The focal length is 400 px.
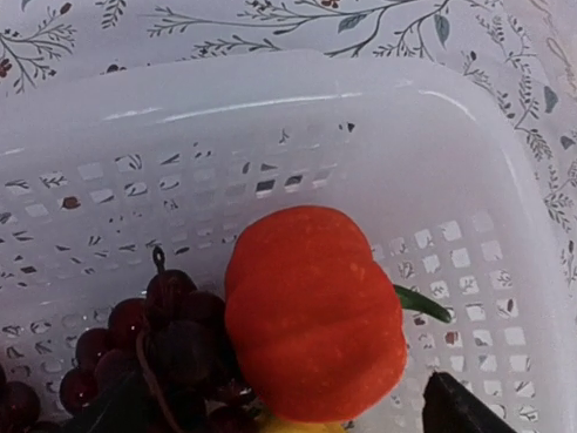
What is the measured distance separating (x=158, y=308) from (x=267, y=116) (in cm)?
6.7

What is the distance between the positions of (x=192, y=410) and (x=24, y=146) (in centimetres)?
8.7

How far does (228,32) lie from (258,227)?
5.37 inches

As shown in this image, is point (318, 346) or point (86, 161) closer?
point (86, 161)

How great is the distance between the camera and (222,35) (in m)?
0.211

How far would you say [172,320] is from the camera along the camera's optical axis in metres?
0.116

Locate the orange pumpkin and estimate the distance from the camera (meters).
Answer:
(314, 310), 0.111 meters

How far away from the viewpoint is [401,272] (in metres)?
0.157

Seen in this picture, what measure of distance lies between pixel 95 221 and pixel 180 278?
1.31 inches

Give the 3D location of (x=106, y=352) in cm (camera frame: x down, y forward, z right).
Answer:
(4.5, 11.7, -5.9)

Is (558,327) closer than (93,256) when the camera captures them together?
Yes

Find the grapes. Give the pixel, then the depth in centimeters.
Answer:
[164, 345], 10.8 centimeters

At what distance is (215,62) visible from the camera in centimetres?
9.3

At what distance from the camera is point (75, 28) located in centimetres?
18.9

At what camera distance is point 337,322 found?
4.35 inches

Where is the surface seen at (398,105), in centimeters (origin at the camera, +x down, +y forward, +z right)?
(-3.2, 11.0, 3.2)

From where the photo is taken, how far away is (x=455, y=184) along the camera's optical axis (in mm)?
123

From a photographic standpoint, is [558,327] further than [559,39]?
No

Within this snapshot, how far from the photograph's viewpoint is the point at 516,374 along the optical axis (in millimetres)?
117
